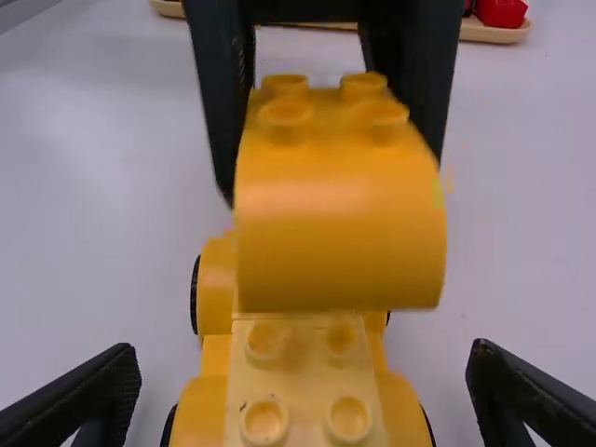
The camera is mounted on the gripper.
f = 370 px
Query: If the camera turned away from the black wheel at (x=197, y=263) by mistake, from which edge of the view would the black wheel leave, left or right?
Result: left
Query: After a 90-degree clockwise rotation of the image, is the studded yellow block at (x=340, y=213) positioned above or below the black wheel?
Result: below
